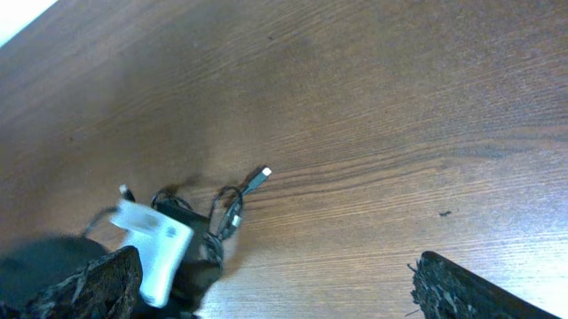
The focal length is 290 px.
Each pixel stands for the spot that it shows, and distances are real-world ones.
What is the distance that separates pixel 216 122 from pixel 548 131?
0.327m

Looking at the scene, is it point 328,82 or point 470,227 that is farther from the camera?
point 328,82

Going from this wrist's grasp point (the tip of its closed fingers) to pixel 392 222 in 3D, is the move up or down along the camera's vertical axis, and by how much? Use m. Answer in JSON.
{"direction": "down", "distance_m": 0.028}

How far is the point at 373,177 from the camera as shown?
0.288 meters

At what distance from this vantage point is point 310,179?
315 millimetres

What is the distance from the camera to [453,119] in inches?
10.17

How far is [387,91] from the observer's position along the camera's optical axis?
0.922 feet

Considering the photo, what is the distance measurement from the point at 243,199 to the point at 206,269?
3.46 inches

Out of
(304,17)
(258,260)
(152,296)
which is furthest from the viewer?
(258,260)

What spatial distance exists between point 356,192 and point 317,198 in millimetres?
42

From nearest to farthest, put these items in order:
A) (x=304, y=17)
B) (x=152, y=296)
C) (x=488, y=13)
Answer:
(x=152, y=296)
(x=488, y=13)
(x=304, y=17)

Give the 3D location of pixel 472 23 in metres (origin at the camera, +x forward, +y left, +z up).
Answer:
(0.251, -0.168, 0.119)

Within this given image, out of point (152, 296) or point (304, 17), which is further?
point (304, 17)

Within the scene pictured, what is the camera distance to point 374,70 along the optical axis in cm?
28.5

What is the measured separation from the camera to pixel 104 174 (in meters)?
0.454

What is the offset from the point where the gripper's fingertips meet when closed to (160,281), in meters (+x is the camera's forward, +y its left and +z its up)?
(0.132, 0.096, -0.063)

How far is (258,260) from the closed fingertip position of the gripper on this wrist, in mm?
264

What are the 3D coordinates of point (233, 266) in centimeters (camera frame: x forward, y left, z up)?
(35.7, 5.9, -13.4)

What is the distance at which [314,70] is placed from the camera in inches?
12.22

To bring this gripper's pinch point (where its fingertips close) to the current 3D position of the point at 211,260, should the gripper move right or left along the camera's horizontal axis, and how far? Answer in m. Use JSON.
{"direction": "left", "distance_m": 0.079}

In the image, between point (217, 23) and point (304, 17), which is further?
point (217, 23)

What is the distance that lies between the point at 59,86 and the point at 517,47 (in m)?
0.643

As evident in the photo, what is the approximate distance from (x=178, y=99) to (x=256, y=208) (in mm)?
183

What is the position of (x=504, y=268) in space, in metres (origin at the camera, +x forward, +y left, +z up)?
(0.244, -0.191, -0.095)

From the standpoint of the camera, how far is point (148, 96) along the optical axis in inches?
16.22

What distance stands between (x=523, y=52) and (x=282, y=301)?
0.335 metres

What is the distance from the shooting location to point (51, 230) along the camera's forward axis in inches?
20.34
